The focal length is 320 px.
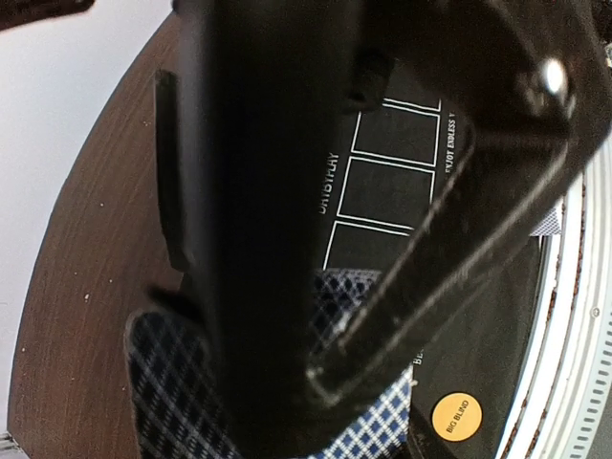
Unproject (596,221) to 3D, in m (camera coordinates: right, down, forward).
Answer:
(0.334, -0.021, 0.281)

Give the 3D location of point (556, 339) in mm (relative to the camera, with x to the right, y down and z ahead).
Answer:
(256, 107, 264)

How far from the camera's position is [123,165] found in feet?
1.380

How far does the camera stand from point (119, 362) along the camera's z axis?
341 millimetres

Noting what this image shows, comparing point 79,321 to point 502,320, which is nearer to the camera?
point 502,320

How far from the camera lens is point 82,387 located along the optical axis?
34.1 cm

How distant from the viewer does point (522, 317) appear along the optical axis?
0.884 ft

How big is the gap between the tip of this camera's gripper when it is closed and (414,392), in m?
0.228

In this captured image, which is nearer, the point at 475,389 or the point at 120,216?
the point at 475,389

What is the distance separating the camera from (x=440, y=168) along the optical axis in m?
0.331

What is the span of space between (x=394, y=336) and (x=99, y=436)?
1.605 feet

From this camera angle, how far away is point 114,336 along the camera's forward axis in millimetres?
352

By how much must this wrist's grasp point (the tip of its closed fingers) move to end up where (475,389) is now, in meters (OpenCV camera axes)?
(0.155, 0.094, 0.169)

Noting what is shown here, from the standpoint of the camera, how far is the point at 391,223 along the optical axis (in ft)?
1.069

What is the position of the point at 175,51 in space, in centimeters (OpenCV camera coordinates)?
(-25.3, -34.0, 47.8)

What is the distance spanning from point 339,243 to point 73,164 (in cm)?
49.4

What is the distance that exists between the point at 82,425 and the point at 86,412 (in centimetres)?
2.6

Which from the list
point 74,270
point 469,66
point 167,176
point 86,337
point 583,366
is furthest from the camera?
point 74,270

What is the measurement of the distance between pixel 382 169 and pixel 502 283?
17.7cm

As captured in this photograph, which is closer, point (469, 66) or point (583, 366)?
point (469, 66)

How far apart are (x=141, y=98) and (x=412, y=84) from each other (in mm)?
432

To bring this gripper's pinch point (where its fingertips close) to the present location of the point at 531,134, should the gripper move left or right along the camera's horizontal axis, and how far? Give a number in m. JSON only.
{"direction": "right", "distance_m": 0.030}

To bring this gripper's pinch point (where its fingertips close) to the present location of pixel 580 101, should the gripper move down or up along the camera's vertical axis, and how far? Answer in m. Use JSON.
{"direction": "up", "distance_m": 0.071}

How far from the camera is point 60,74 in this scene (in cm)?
37.4

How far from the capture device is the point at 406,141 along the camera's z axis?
1.135 ft

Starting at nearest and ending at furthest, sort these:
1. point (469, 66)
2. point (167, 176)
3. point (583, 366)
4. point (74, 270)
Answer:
point (469, 66) < point (167, 176) < point (583, 366) < point (74, 270)

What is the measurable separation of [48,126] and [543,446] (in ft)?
2.692
